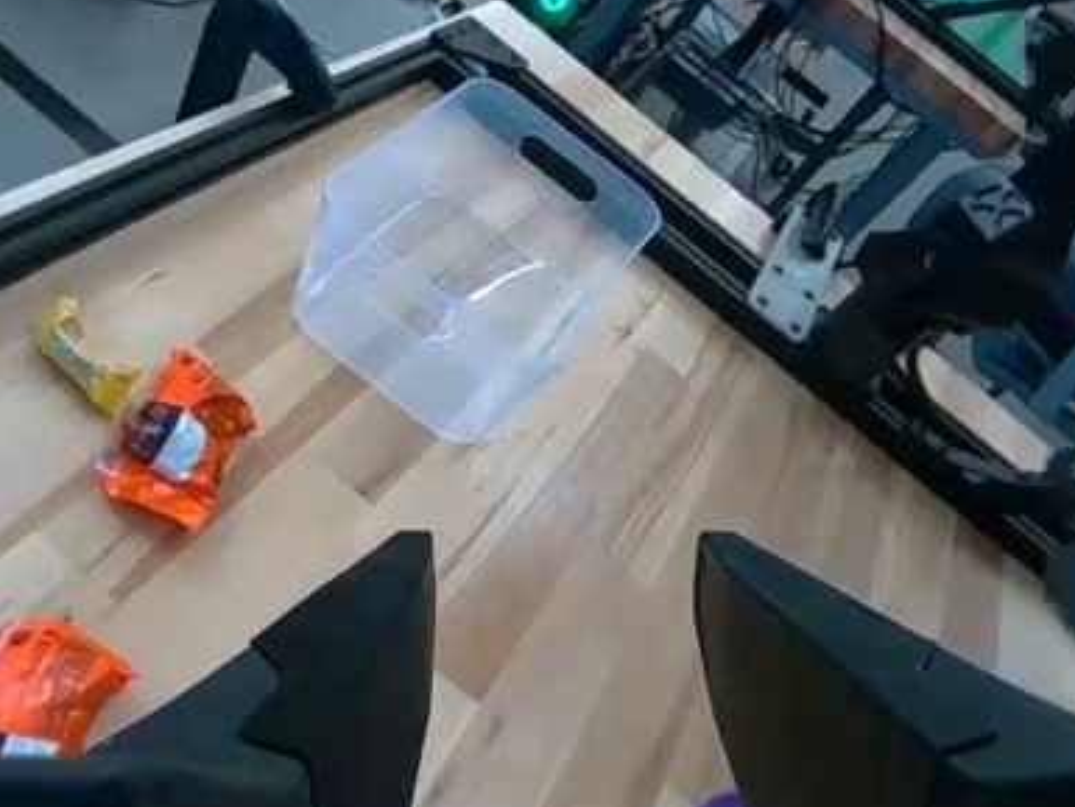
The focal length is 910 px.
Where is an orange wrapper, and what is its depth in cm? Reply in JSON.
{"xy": [188, 428], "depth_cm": 36.3}
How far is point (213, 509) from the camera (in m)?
0.376
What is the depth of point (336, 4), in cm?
238.2
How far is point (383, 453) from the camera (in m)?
0.436
